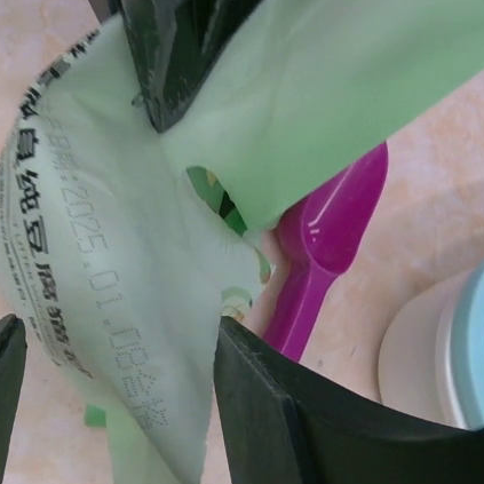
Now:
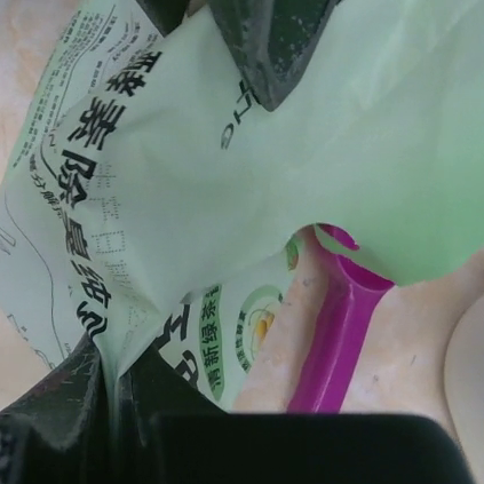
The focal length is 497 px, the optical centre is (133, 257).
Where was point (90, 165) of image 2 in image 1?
moved
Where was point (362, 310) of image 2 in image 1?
[314, 286]
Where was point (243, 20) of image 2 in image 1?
moved
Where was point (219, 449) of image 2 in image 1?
on the gripper
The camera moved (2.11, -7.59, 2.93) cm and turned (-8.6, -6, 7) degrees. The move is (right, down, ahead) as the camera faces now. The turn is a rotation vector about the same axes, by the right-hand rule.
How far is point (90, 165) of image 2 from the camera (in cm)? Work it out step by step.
Same point in image 1: it moved, so can't triangulate
Depth by eye ≈ 11.7 cm
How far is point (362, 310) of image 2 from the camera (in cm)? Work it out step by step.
Same point in image 1: (314, 286)
Lens distortion: small
Without the rotation = (314, 286) rotated by (8.6, 6, -7) degrees = (374, 184)
Disparity in y = 184 - 310 = -126 px
Pixels from centre = 184 - 257 = -73 px
Depth = (focal length · move down - pixels from centre · move ahead) / disparity = (497 · (-7.59) - (-73) · 2.93) / (-126) = (-3772.23 - (-213.89)) / (-126) = -3558.34 / (-126) = 28.2 cm
